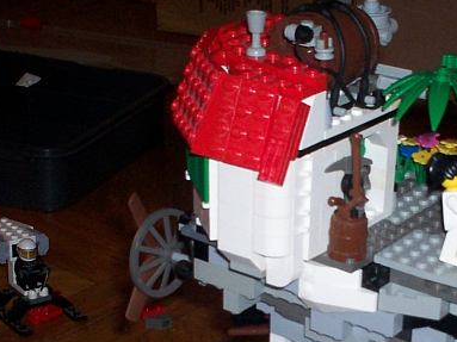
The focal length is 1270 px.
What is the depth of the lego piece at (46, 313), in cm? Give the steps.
Endpoints: (26, 320), (61, 307)
True span ≈ 2.5 cm
Apparent span = √((61 - 26)² + (320 - 307)²) = 37 px
Depth = focal length × true span / apparent span = 1270 × 2.5 / 37 = 85.8 cm
